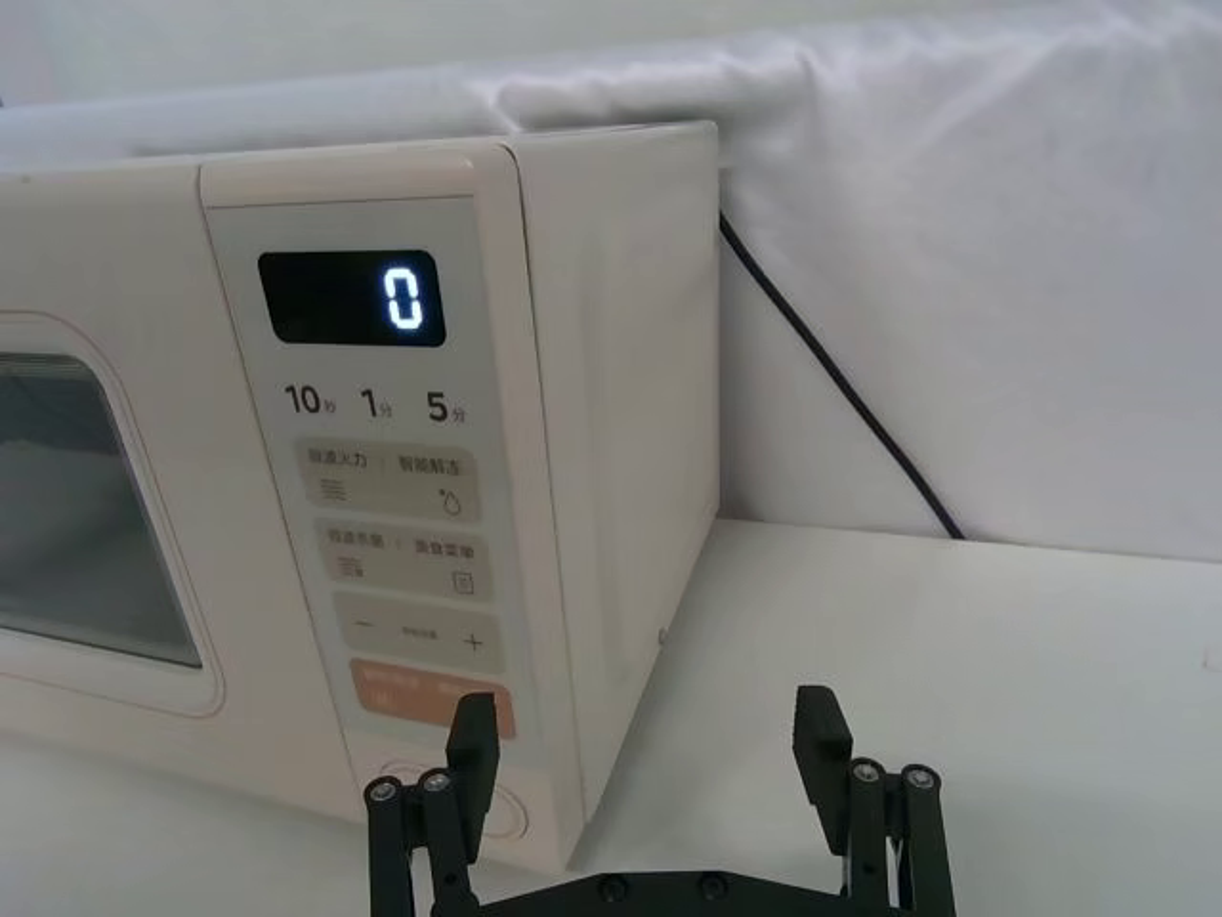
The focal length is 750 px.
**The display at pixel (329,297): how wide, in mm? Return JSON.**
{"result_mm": 23}

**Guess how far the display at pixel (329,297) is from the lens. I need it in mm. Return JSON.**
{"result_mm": 192}

